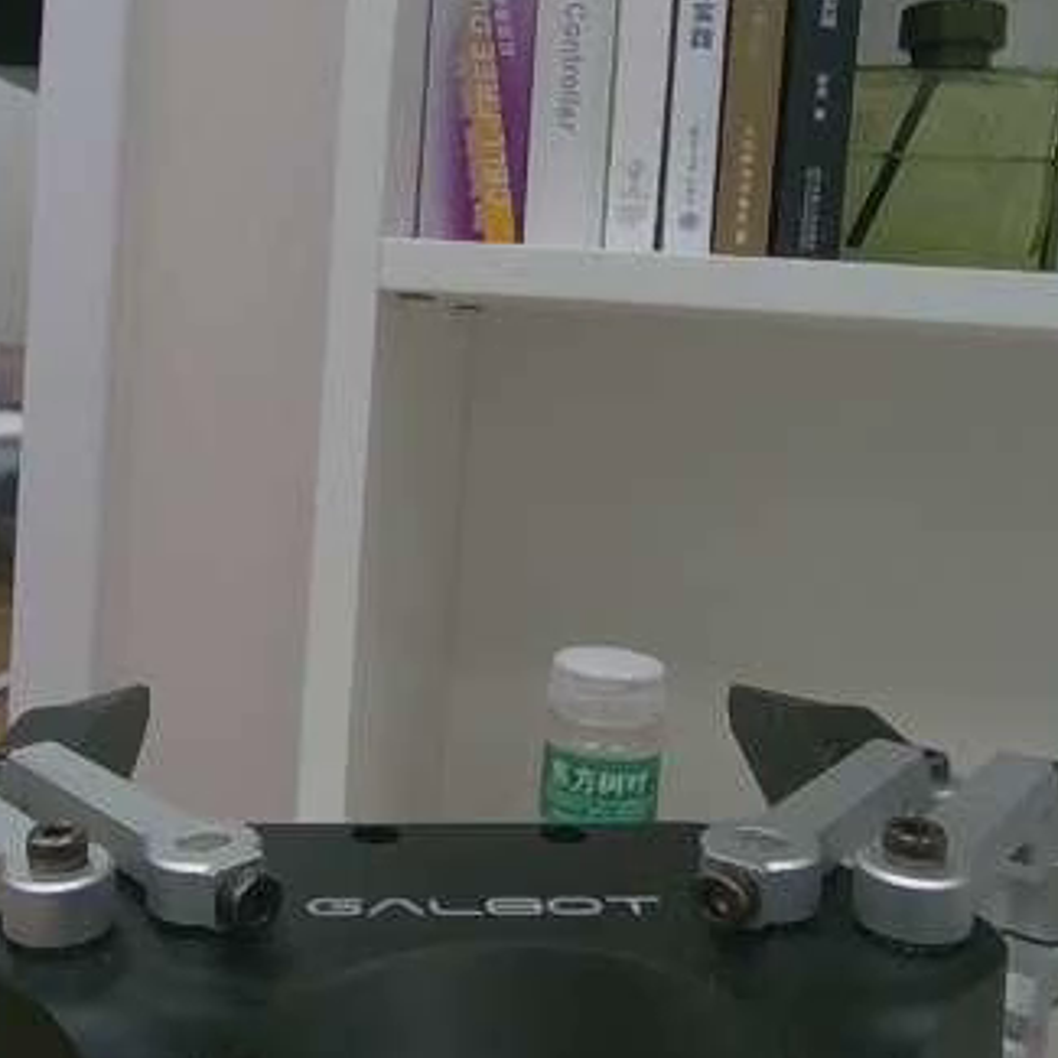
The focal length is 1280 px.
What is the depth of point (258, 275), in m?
0.727
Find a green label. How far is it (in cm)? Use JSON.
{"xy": [597, 786], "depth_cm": 43.2}
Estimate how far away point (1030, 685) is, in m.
0.634
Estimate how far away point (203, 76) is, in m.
0.728
